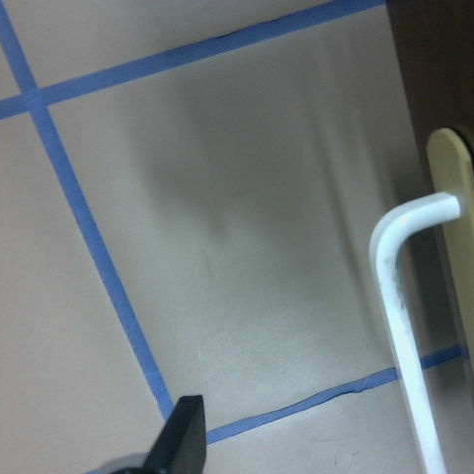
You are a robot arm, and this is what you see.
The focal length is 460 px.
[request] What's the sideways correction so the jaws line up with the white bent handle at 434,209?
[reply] It comes to 30 mm to the right.
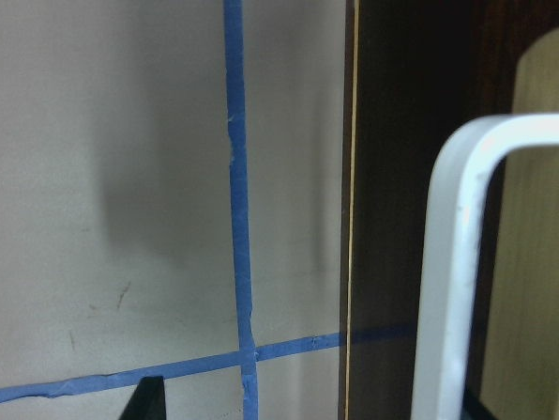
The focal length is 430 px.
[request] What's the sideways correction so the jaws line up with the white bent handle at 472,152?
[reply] It comes to 47 mm to the right.
